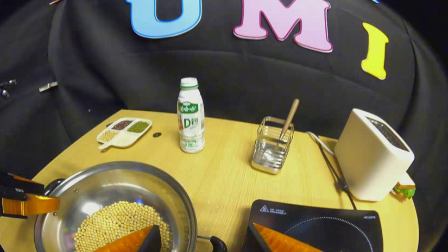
Q: Is it the black induction cooktop or the stick that's farther from the camera?
A: stick
Q: Depth reading at the white bottle? Use cm.
A: 39.1
Q: If I'm looking through this camera, how far away is the steel pot? Use cm.
A: 29.2
